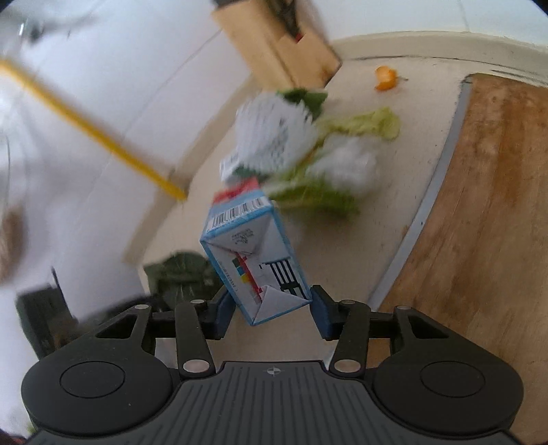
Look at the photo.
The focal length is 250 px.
<question>Which of the two, the surface at column 69, row 142 or the wooden cutting board located at column 480, row 205, is further from the camera?</question>
<answer>the surface at column 69, row 142</answer>
<question>Estimate how far the wooden cutting board located at column 480, row 205 lies from the surface at column 273, row 292 in the physical scene. Report lengths in centimetres. No need to be exact.</question>
<answer>15 centimeters</answer>
<question>Find which of the surface at column 234, row 52 and the surface at column 403, row 117 lies farther from the camera.</question>
<answer>the surface at column 234, row 52</answer>
<question>Find how much deeper the surface at column 86, row 154 is than the surface at column 273, row 292 in this image. Report lengths in centimetres. No need to be exact.</question>
<answer>25 centimeters</answer>
<question>depth of the surface at column 358, row 110
Report lengths in centimetres. No need to be exact.</question>
<answer>29 centimeters</answer>
<question>Estimate the distance from the camera to the surface at column 143, row 96. Report lengths in centimetres. No need to be exact.</question>
<answer>39 centimeters</answer>
